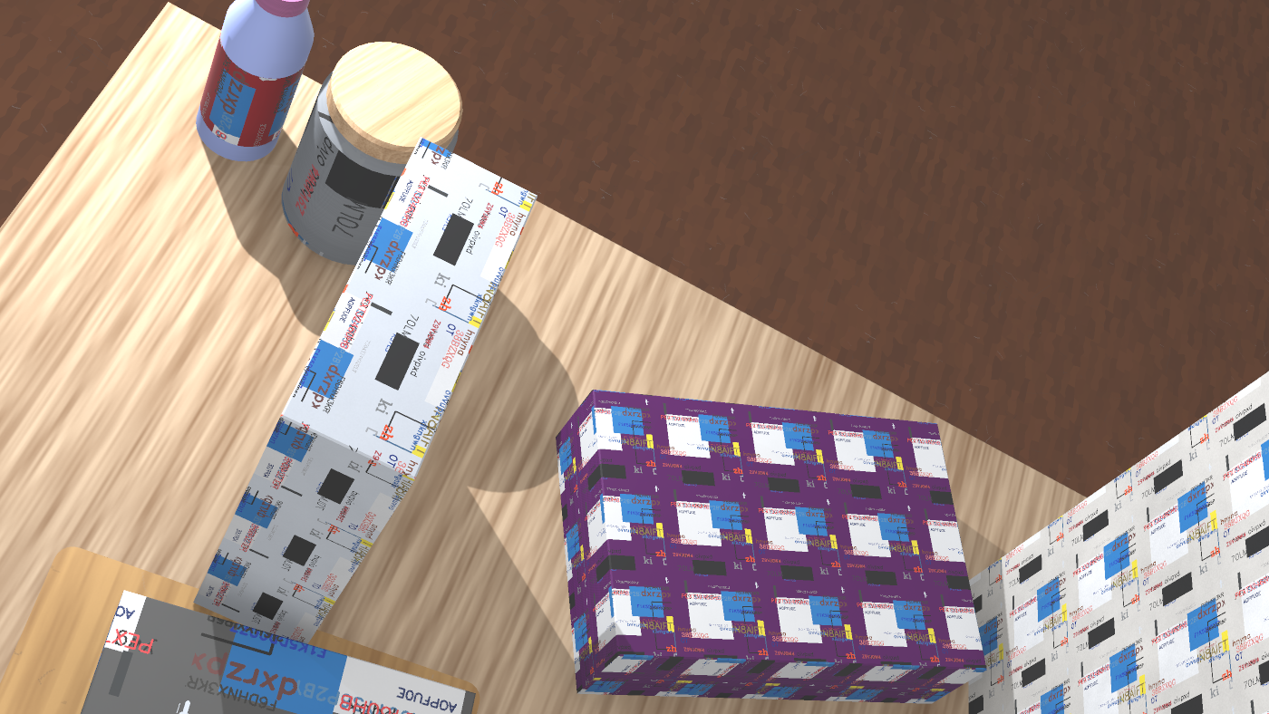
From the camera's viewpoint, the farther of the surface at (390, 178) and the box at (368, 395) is the surface at (390, 178).
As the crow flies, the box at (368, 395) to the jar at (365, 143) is 22.6 centimeters.
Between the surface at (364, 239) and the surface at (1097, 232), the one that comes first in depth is the surface at (364, 239).
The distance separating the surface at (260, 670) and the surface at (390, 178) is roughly 26.6 centimeters.
